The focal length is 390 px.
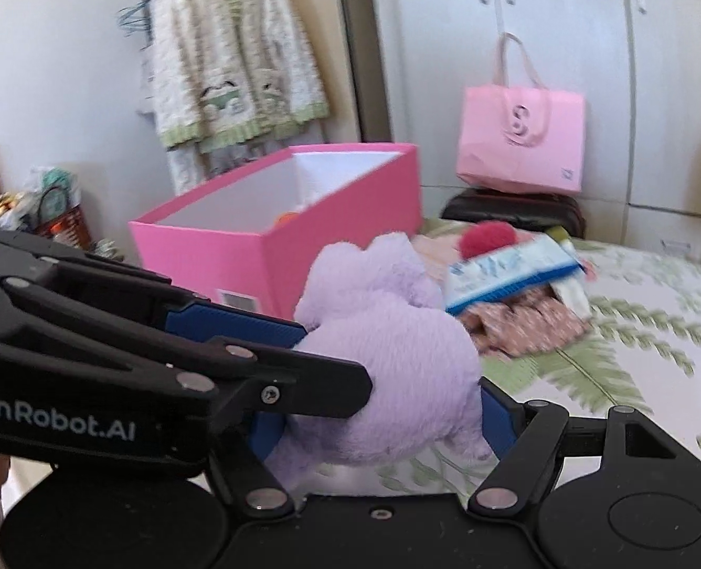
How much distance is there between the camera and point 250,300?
0.30 meters

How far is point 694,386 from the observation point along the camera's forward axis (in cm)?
19.9

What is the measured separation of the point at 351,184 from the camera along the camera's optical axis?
0.34 m

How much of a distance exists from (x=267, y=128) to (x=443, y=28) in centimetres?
59.1

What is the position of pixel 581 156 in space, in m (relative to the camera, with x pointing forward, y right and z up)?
(0.756, 0.527, 0.303)

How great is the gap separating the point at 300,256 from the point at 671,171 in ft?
3.39

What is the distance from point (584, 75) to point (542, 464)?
106.0cm

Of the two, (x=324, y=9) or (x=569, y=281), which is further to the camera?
(x=324, y=9)

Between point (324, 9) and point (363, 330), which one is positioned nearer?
point (363, 330)

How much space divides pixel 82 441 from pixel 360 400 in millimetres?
79

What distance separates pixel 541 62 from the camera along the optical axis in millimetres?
805

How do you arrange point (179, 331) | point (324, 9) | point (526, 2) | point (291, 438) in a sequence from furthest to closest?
point (324, 9), point (526, 2), point (179, 331), point (291, 438)

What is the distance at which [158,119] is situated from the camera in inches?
36.02

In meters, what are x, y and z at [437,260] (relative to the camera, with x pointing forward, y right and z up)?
(0.421, 0.095, 0.026)

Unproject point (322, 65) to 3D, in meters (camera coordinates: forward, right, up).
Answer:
(1.210, -0.109, 0.763)

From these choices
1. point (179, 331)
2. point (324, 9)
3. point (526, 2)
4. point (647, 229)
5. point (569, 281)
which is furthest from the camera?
point (324, 9)

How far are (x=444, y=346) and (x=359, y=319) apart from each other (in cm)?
3.1

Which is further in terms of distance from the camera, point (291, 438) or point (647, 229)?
point (647, 229)

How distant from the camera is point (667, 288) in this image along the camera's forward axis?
0.31 metres

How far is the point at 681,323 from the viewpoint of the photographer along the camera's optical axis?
0.26 meters

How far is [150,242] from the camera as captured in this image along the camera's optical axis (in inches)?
13.60

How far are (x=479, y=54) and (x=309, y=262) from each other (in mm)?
903

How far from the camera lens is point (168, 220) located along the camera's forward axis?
1.315ft
